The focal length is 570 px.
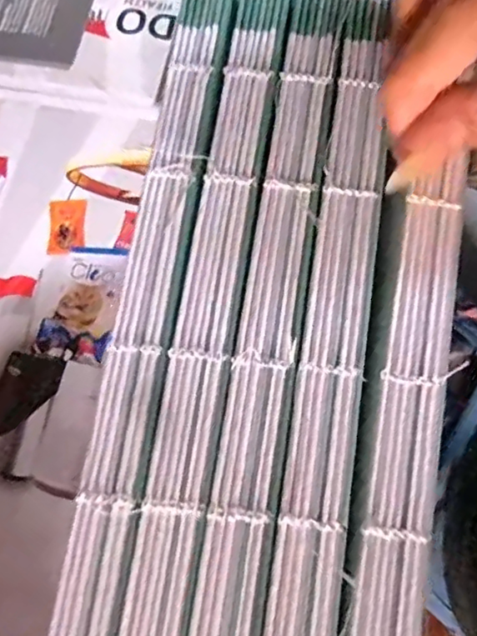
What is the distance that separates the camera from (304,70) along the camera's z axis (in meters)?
0.17

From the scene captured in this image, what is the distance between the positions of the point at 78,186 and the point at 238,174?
0.893ft

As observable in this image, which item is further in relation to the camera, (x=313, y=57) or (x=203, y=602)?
(x=313, y=57)

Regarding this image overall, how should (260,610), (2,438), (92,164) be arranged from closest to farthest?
1. (260,610)
2. (2,438)
3. (92,164)

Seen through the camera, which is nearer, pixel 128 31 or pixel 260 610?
pixel 260 610

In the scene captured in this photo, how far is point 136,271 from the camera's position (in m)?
0.16

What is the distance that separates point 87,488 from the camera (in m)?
0.15

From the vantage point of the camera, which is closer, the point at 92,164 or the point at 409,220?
the point at 409,220

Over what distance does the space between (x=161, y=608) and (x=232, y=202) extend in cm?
10.6

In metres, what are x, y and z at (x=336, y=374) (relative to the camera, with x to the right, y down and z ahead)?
(0.026, 0.015, 0.152)

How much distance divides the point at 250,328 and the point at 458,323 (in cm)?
67.1

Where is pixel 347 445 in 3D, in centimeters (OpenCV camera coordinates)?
(2.8, 3.2, 14.9)

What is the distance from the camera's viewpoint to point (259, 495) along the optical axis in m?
0.15

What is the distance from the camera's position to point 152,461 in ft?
0.49

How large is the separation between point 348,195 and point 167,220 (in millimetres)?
54

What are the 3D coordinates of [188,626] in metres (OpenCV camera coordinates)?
(-0.011, 0.071, 0.142)

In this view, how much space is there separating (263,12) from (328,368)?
0.384ft

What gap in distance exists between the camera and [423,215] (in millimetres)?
162

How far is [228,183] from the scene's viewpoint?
0.540 feet

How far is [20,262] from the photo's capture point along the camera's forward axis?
0.39 meters

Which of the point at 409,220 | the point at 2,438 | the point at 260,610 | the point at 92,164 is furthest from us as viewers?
the point at 92,164

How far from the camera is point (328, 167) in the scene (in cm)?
16.4

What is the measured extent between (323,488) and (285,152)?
94mm
